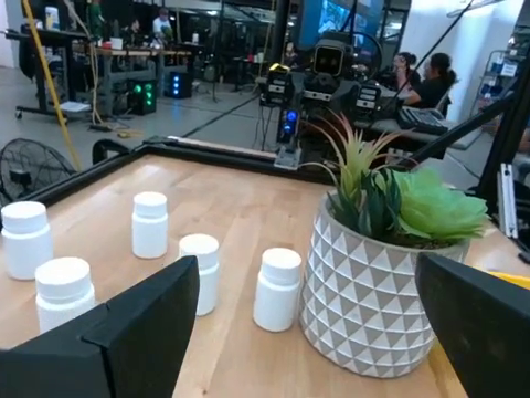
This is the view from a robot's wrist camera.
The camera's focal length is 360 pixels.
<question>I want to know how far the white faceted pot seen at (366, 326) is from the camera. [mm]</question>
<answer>283</answer>
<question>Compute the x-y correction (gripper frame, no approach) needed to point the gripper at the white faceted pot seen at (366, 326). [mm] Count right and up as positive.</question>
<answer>64, -134</answer>
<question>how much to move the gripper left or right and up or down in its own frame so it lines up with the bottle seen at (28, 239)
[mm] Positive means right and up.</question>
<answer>-247, -95</answer>
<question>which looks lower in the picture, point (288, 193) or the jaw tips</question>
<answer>the jaw tips</answer>
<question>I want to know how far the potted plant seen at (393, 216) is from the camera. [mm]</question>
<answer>262</answer>
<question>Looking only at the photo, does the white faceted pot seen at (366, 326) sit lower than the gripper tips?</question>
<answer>yes</answer>
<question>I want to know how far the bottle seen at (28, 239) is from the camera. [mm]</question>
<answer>342</answer>
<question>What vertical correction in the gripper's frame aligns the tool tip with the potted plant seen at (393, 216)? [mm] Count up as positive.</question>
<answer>-43</answer>
